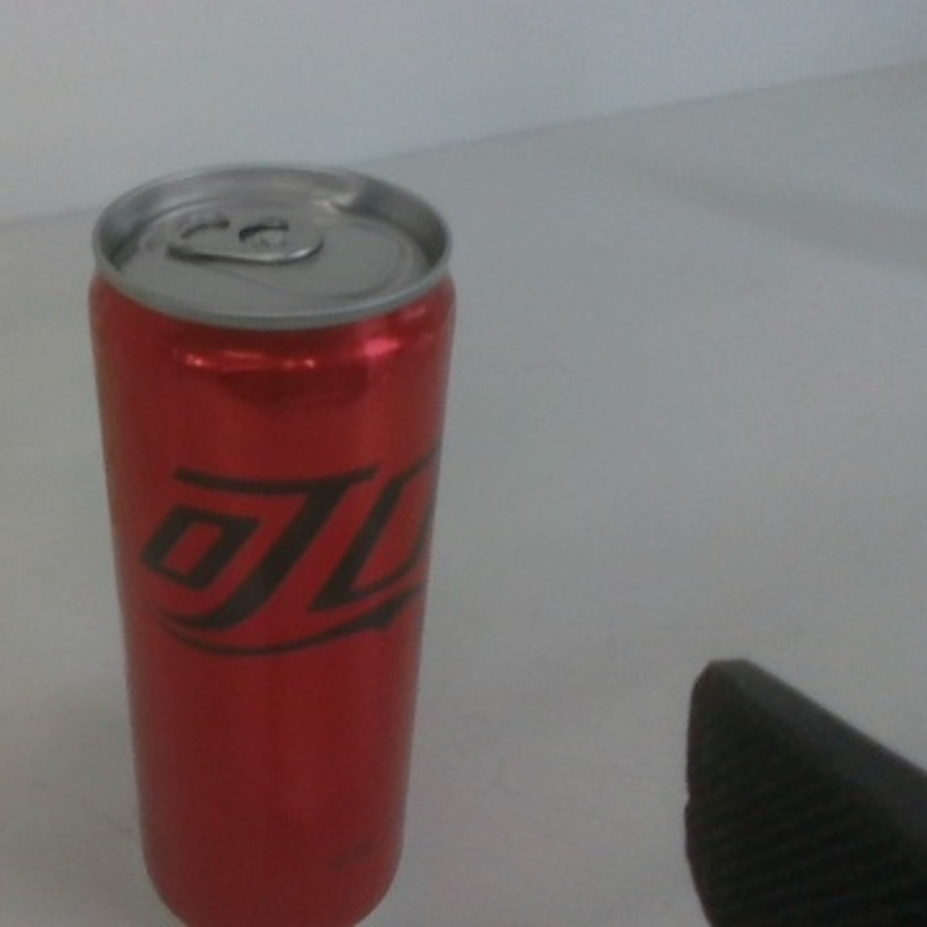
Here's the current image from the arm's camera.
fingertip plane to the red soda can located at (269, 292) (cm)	6
